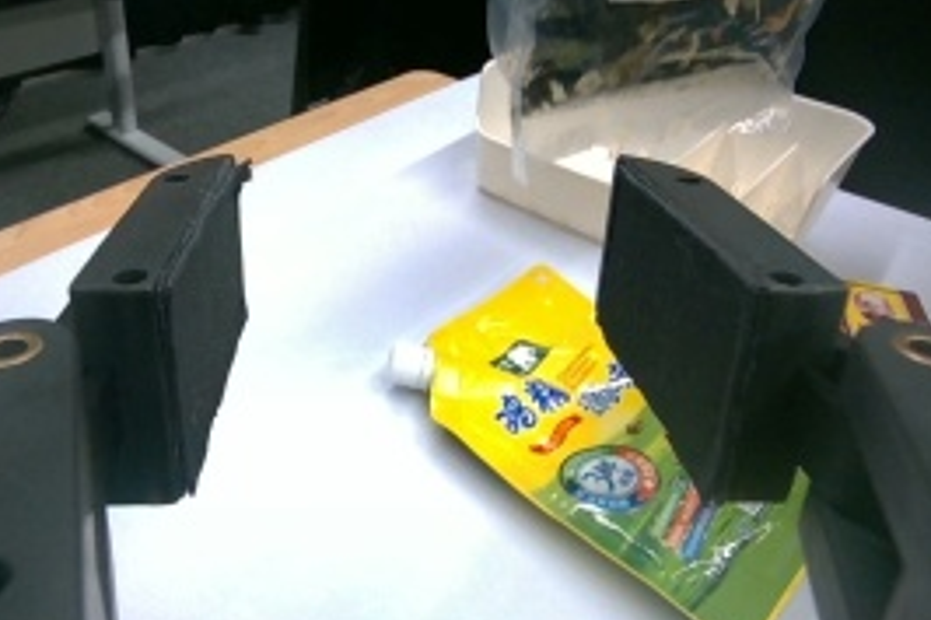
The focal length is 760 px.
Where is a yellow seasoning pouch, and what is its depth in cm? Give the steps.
Pixel: (533, 397)
Edges: (459, 316), (792, 595)
Span in pixels = √((792 − 459)² + (595 − 316)²) = 434 px
Physical span ≈ 20.4 cm
Depth = focal length × physical span ÷ span in pixels = 760 × 20.4 ÷ 434 = 35.7 cm
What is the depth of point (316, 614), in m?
0.29
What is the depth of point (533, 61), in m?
0.31
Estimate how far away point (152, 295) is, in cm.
7.7
